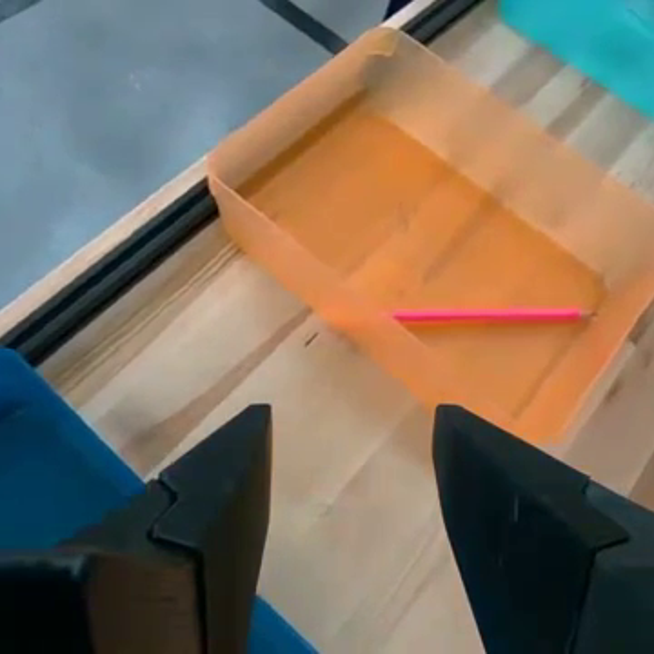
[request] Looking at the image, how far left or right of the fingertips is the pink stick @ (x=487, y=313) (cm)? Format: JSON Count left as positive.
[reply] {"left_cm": -11.0}
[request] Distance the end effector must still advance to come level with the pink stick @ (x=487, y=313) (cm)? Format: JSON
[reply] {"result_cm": 28.4}
